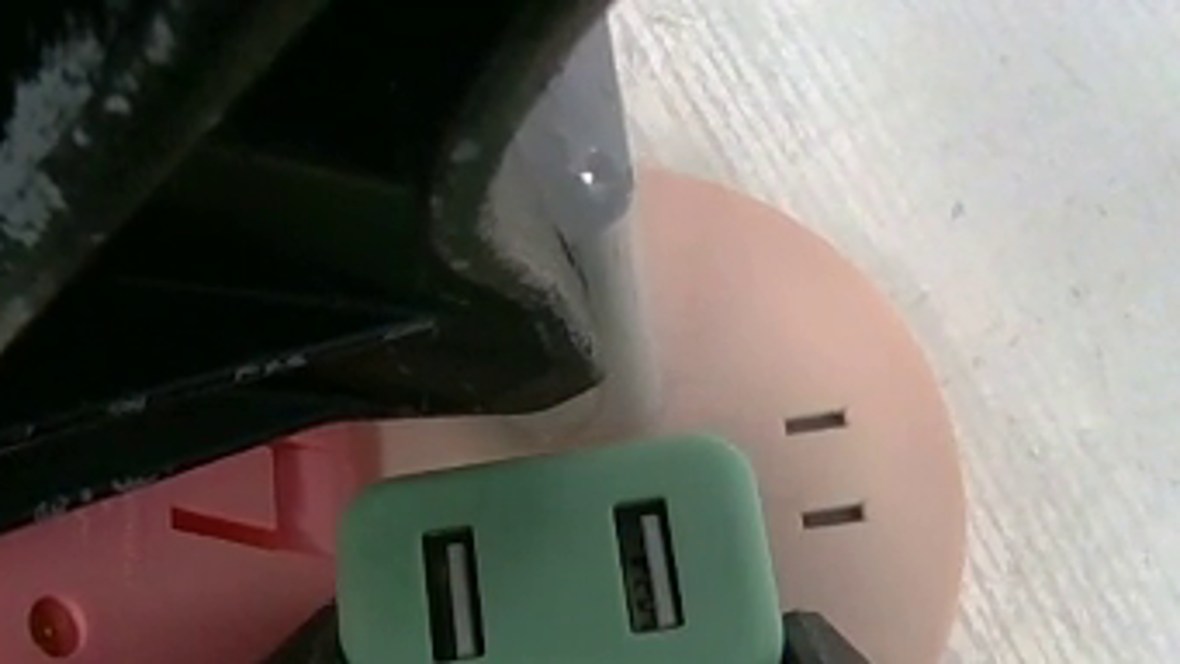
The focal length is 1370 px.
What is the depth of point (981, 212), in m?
0.205
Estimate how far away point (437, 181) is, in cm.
6.2
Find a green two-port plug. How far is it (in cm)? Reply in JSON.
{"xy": [558, 600], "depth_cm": 11.9}
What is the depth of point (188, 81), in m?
0.045
